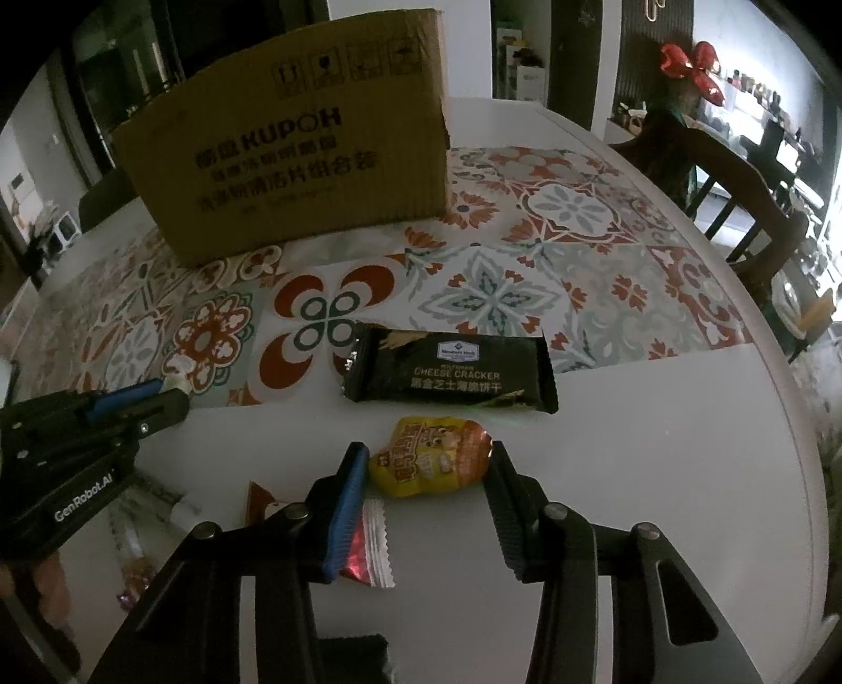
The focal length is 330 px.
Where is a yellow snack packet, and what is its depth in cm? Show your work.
Pixel: (431, 454)
Endpoints: (371, 456), (488, 456)
Apparent size = 488 - 371 = 117 px
Real size ≈ 4.2 cm
Distance = focal length × real size / apparent size = 330 × 4.2 / 117 = 11.8 cm
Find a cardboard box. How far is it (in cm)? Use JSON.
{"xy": [317, 129], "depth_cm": 14.4}
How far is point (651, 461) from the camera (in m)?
0.116
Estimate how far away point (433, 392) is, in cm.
13.3
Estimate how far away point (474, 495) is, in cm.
11.8
